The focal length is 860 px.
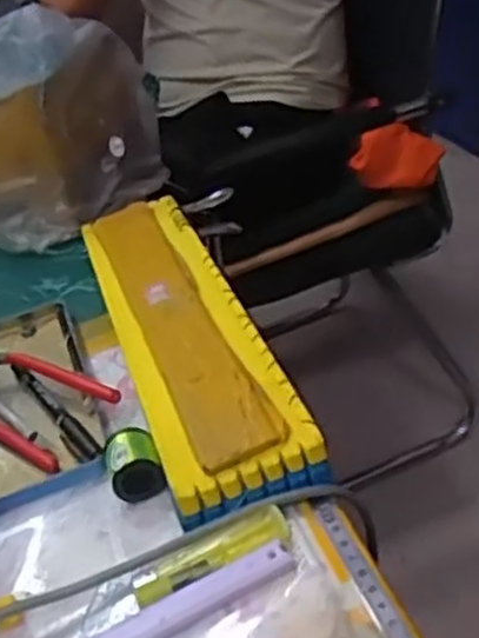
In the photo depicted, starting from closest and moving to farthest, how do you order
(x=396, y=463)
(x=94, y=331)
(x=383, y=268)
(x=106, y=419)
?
(x=106, y=419) → (x=94, y=331) → (x=383, y=268) → (x=396, y=463)

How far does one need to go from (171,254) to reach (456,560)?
885mm

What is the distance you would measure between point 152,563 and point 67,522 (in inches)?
2.65

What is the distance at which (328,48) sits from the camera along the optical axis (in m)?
1.158

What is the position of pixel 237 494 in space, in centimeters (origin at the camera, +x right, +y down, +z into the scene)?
(-0.1, 8.8, 43.5)

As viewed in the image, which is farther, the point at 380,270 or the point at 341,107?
the point at 380,270

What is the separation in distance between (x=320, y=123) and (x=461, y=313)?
571mm

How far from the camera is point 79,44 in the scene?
72.8cm

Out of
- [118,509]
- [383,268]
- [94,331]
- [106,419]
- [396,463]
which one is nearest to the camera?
[118,509]

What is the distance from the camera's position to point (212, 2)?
45.31 inches

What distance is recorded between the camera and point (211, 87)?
1.172 meters

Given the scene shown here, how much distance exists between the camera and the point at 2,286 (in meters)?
0.711

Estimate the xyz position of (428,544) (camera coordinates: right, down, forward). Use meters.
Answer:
(0.294, 0.348, 1.344)

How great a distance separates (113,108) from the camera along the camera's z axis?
0.766 metres

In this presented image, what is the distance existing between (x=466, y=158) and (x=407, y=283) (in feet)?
2.367

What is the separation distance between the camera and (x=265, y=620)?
1.243 ft

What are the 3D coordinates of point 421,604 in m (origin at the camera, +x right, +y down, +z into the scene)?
(0.263, 0.410, 1.254)

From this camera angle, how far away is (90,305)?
0.658 metres

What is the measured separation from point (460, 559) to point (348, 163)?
0.619m

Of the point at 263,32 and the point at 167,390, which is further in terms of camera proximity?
the point at 263,32

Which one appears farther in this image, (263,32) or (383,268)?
(383,268)

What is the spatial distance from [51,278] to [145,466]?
274 millimetres

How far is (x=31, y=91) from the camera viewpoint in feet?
2.205
